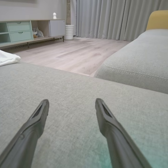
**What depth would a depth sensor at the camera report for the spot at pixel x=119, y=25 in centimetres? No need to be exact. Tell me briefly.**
Approximately 319 cm.

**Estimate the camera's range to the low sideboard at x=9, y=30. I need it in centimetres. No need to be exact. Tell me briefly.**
About 171 cm from the camera.

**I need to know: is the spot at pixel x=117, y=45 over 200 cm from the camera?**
yep

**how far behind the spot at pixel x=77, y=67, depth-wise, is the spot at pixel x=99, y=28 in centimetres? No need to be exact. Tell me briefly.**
Just about 209 cm.

